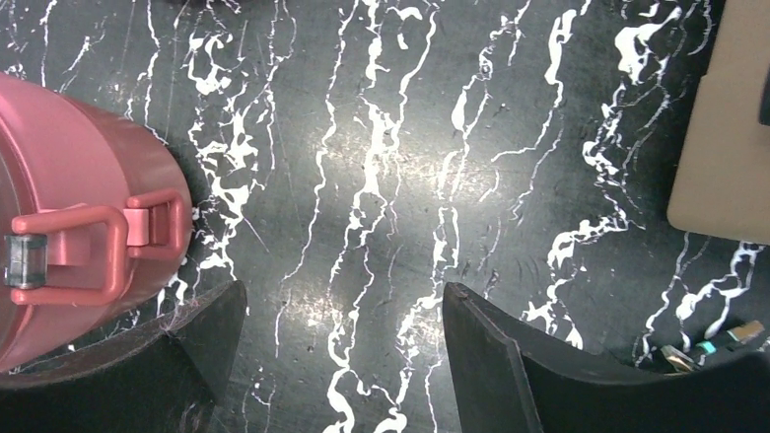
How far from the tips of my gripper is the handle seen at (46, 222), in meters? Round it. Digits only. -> 0.10
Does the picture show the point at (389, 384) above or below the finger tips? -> below
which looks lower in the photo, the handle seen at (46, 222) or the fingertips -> the fingertips
